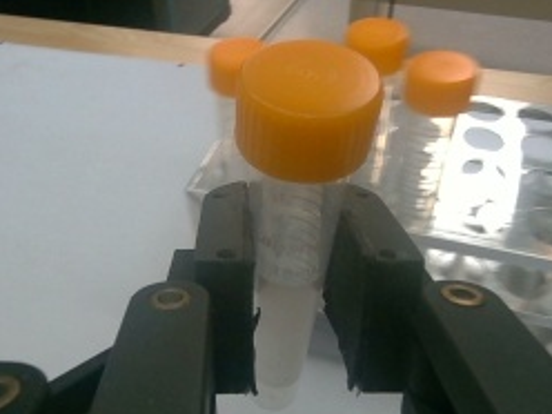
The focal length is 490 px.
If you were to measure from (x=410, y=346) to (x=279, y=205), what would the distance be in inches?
1.27

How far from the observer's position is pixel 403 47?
16.2 cm

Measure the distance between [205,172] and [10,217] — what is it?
0.161 metres

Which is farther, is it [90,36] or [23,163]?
[90,36]

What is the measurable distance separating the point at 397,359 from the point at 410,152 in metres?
0.095

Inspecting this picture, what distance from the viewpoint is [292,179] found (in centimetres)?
6.3

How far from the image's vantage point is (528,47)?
1983 millimetres

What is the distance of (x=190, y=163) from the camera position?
325mm

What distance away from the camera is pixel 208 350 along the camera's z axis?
0.062 meters

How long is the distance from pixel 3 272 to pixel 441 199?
0.739ft

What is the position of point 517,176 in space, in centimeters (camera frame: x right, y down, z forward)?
(9.4, -1.2, 19.4)

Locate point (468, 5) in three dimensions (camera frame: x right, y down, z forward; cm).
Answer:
(53.3, -55.8, 139.1)

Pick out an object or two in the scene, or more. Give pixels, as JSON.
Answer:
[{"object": "clear tube", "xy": [288, 259]}]

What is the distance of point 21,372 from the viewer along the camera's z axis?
0.056 metres

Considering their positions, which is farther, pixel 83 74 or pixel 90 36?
pixel 90 36

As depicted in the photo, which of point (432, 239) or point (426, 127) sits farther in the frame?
point (432, 239)

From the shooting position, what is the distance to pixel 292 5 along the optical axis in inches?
93.88

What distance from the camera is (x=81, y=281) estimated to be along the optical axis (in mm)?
250
